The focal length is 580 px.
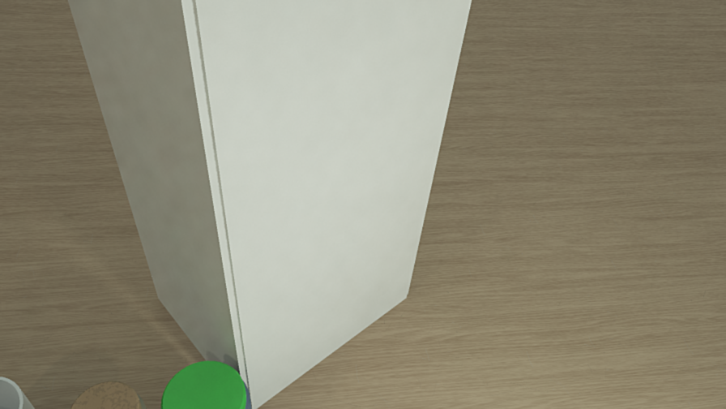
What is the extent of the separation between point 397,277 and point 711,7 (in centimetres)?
138.9

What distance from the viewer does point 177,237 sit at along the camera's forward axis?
56.2 cm

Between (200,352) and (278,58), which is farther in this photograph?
(200,352)

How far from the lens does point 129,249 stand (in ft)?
2.780

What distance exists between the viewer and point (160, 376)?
0.712 m

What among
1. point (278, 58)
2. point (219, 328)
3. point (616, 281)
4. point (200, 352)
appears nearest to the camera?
point (278, 58)

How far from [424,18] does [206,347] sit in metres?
0.461

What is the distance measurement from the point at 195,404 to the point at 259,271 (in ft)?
0.506

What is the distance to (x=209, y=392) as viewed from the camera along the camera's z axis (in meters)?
0.571

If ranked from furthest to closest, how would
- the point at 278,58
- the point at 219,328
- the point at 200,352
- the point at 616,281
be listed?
the point at 616,281, the point at 200,352, the point at 219,328, the point at 278,58

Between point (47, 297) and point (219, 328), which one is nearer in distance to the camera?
point (219, 328)

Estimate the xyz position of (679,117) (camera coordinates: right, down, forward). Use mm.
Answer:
(658, -181, 1197)

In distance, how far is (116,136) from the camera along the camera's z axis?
56.9 centimetres

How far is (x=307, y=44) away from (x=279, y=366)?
40.5 centimetres

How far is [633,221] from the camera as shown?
3.172 feet

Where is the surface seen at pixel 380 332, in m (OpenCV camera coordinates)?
(0.024, 0.173, 0.780)

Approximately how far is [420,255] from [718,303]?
1.466 ft

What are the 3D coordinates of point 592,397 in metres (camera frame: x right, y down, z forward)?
(0.294, 0.246, 0.735)

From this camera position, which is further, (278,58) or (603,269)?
(603,269)

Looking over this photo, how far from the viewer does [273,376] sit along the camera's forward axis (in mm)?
672

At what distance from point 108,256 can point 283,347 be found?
1.143 ft

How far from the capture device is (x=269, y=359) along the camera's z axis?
25.20 inches

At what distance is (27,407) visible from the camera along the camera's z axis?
590 mm
